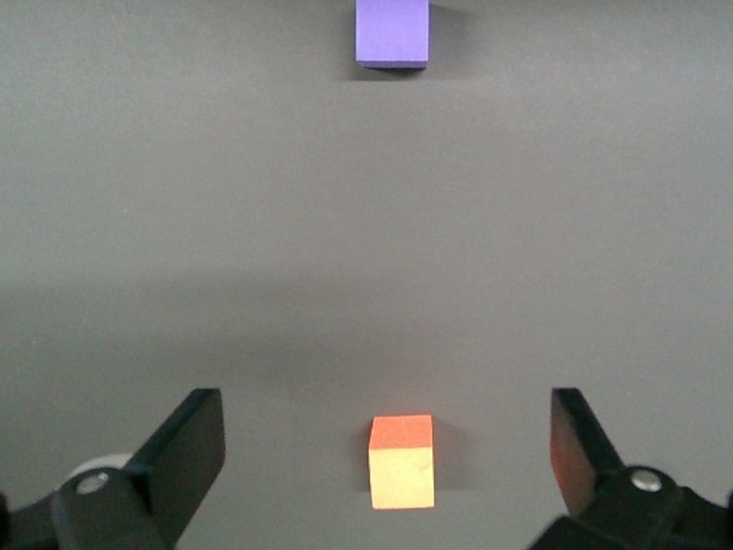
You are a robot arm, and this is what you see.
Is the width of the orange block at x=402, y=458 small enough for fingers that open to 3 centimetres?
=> no
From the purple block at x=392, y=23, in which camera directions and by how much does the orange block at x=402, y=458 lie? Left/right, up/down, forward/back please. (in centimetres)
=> right by 0.7 centimetres, then down by 39.1 centimetres, then forward by 6.7 centimetres
